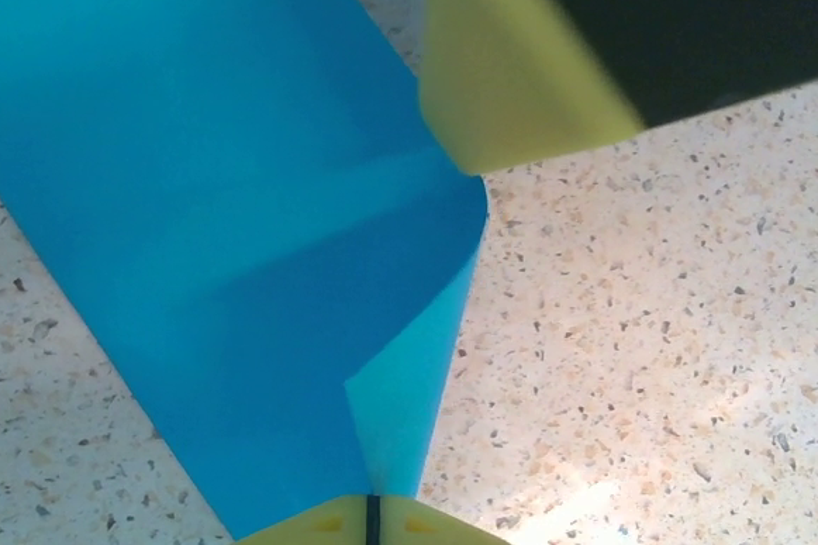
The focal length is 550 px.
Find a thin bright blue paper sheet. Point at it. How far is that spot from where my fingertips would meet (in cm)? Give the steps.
Where the fingertips would meet: pixel (374, 526), depth ≈ 9.3 cm
Thin bright blue paper sheet: pixel (216, 162), depth ≈ 13.7 cm
Ahead = object depth − fingertip depth = 13.7 − 9.3 = 4.4 cm
Right of the fingertips ≈ -3.9 cm
Down from the fingertips ≈ -7.5 cm
Total distance = √(ahead² + right² + down²) = √(4.4² + (-3.9)² + (-7.5)²) = 9.5 cm
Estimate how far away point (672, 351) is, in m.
0.151
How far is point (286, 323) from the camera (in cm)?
13.5
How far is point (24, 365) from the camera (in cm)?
12.8
